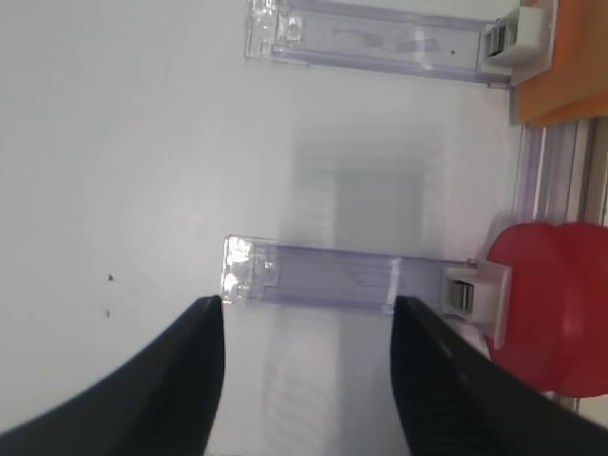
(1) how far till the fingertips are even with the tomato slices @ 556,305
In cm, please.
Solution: 6.5 centimetres
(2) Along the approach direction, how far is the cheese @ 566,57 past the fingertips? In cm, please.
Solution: 12.5 centimetres
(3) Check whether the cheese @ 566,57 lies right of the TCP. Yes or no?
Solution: yes
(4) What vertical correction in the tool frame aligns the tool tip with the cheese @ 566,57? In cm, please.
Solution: up: 5.5 centimetres
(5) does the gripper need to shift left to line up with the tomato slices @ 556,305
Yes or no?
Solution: no
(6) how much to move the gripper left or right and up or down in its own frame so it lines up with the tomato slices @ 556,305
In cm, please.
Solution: right: 10.5 centimetres, then down: 4.0 centimetres
